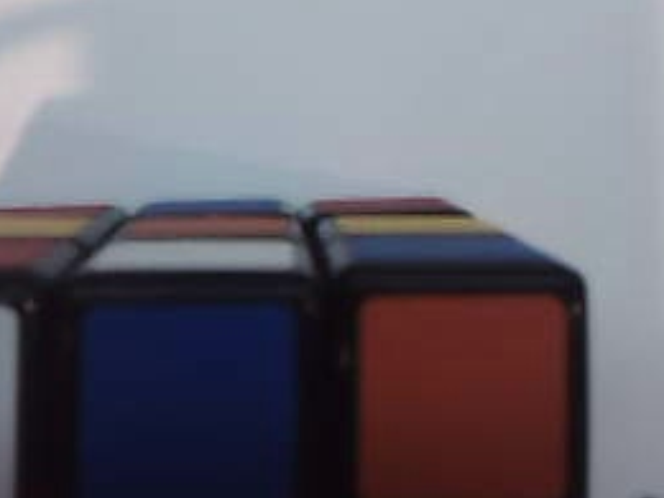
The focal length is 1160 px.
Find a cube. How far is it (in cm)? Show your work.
Location: (460, 323)
Endpoints: (344, 370), (584, 364)
Size in pixels = √((584 - 344)² + (370 - 364)²) = 240 px
True size ≈ 1.7 cm
Distance from the camera = focal length · true size / size in pixels = 1160 · 1.7 / 240 = 8.2 cm
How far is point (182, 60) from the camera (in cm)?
13.9
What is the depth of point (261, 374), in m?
0.080
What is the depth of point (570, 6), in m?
0.143
